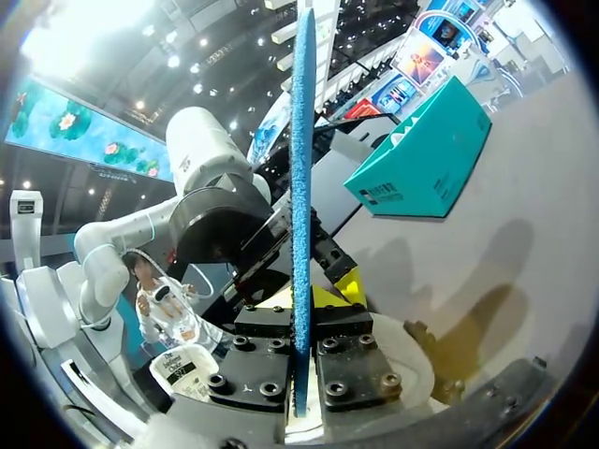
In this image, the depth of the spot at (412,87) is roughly 529.2 centimeters.
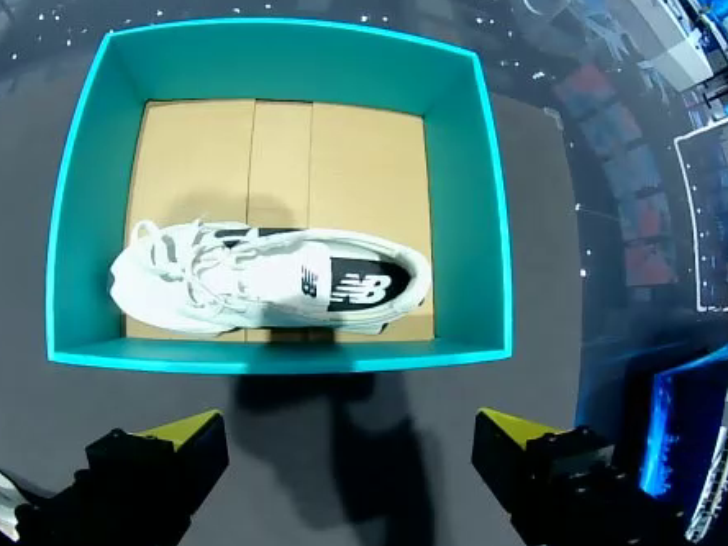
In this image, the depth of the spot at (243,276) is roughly 26.3 centimeters.
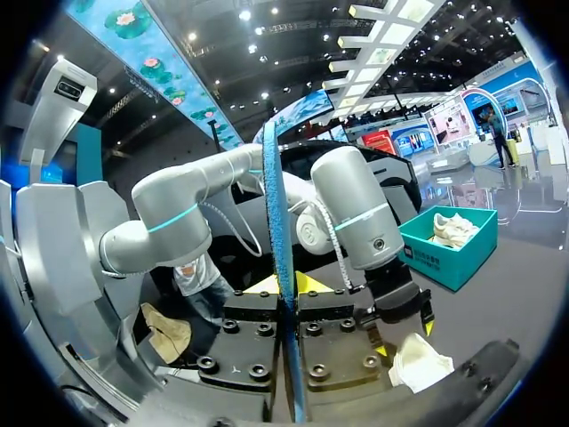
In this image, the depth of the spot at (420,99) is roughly 600.1 centimeters.
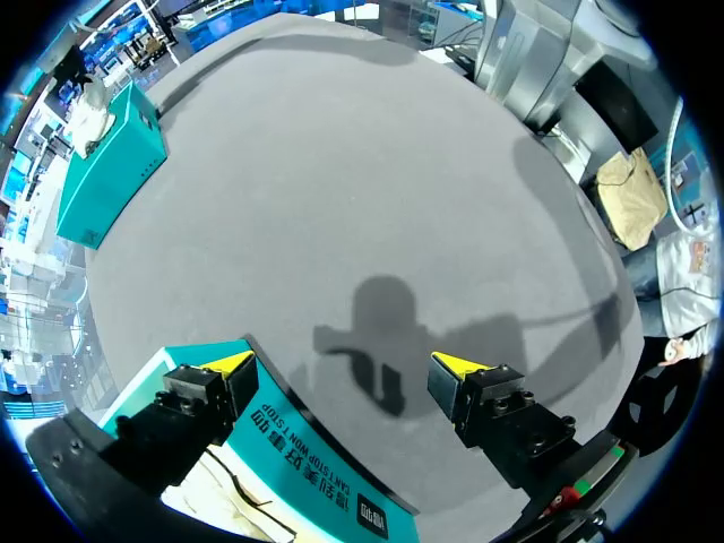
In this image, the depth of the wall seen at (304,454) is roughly 18.1 centimeters.
